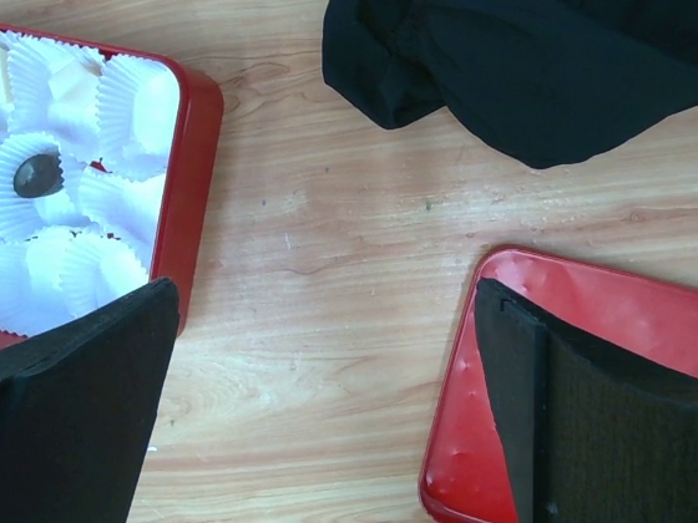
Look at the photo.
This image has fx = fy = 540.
To find the black cloth at column 570, row 30 in a copy of this photo rotated 180 degrees, should you look on the left or right?
Left
Say someone nudges the black cloth at column 570, row 30 straight toward the middle of the picture. Would it slide left or right?
Left
